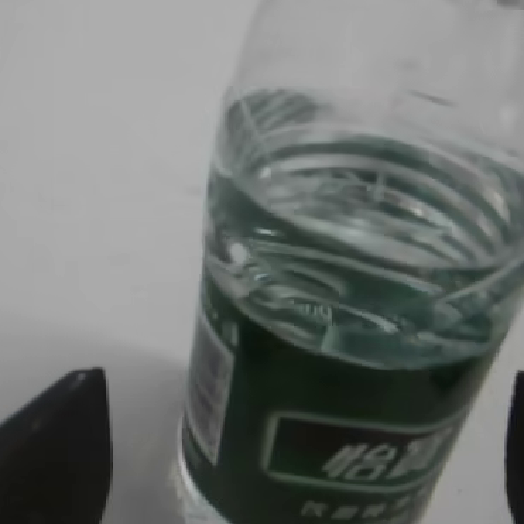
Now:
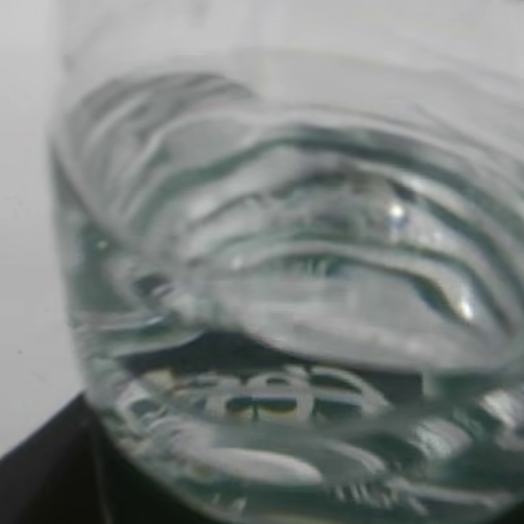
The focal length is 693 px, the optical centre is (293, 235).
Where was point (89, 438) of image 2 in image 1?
on the gripper
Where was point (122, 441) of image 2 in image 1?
on the gripper
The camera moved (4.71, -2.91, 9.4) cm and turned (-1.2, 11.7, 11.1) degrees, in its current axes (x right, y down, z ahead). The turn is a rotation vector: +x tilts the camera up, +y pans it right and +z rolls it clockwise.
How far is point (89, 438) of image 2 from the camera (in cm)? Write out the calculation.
Match in image 1: it moves with the camera, so can't triangulate
Estimated depth ~ 9.3 cm
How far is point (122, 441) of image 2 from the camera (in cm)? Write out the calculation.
Match in image 1: it moves with the camera, so can't triangulate
Estimated depth ~ 10.5 cm
